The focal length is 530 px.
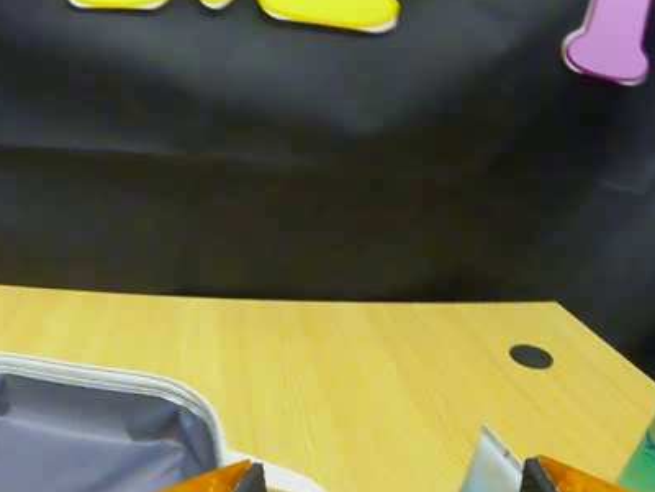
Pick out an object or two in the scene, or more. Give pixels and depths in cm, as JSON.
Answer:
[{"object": "tabletop", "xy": [343, 376], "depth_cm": 47.2}]

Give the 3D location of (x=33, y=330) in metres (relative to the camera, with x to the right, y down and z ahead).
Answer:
(-0.297, 0.092, 0.461)

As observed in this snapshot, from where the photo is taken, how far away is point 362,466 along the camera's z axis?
0.362 meters

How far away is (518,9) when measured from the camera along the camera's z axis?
1.674ft

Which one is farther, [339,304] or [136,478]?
[339,304]

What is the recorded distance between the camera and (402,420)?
1.378 ft

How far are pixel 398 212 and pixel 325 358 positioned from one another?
205 mm

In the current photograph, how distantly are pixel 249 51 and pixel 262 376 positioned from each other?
1.152 feet

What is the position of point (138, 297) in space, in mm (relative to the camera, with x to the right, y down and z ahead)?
(-211, 63, 553)

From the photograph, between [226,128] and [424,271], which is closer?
[226,128]

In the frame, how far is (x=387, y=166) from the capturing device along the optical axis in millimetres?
559

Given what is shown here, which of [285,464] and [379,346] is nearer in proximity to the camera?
[285,464]

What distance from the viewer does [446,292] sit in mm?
637

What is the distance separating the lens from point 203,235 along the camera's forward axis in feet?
1.812

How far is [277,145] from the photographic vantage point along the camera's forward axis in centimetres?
52.8

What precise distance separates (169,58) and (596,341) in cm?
61.8

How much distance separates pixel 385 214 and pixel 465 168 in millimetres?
111

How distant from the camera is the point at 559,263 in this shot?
2.125ft
